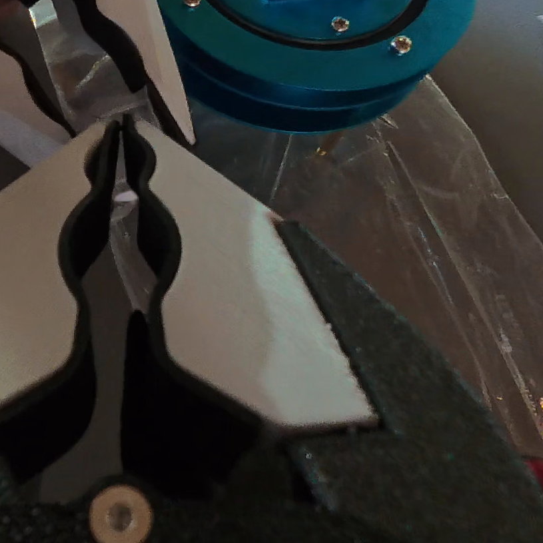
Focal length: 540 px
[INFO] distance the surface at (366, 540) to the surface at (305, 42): 16 centimeters
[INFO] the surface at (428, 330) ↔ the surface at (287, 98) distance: 11 centimeters
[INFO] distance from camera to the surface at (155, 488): 20 centimeters
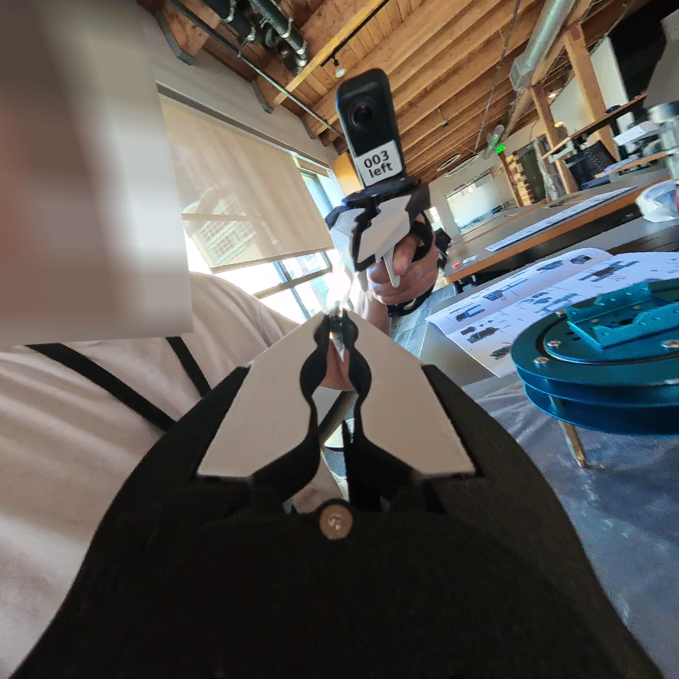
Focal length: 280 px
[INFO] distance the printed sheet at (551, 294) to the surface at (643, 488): 37 centimeters
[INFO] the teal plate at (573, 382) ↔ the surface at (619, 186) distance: 151 centimeters
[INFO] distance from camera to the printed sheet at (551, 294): 44 centimeters
